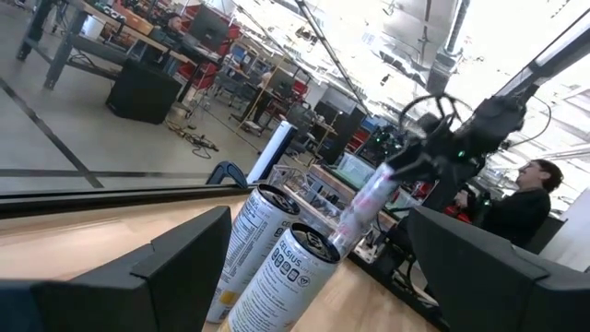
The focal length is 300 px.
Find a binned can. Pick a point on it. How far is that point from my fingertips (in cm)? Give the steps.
Where the fingertips would meet: pixel (324, 220), depth ~ 11.0 cm
Binned can: pixel (298, 268), depth ~ 25.4 cm
Forward = object depth - fingertip depth = 25.4 - 11.0 = 14.4 cm
Right of the fingertips ~ -0.9 cm
Down from the fingertips ~ 6.6 cm
Straight-line distance = sqrt(forward**2 + right**2 + down**2) = sqrt(14.4**2 + (-0.9)**2 + 6.6**2) = 15.9 cm
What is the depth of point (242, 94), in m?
4.857
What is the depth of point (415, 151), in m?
0.571
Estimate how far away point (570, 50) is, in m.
1.785
